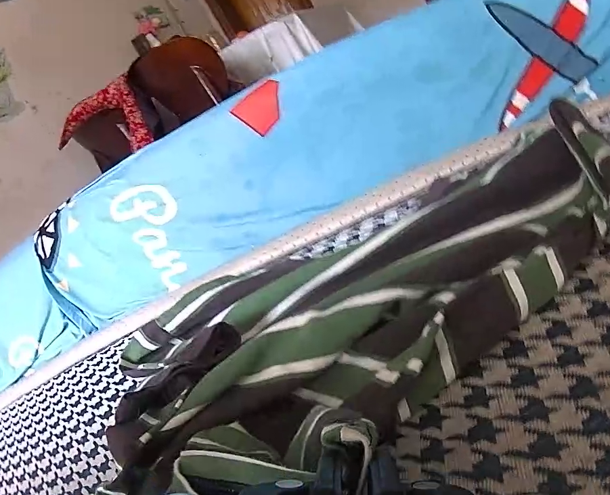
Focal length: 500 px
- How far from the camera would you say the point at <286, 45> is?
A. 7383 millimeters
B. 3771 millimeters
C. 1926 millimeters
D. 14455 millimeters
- C.
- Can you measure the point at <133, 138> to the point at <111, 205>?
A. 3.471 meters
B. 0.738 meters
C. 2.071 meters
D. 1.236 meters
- D.
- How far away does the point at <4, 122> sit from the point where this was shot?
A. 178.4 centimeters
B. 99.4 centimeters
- A.
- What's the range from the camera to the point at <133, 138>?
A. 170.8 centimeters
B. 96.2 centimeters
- A.
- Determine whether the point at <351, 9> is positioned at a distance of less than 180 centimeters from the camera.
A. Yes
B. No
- B.
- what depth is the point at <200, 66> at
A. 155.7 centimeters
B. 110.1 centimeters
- A.
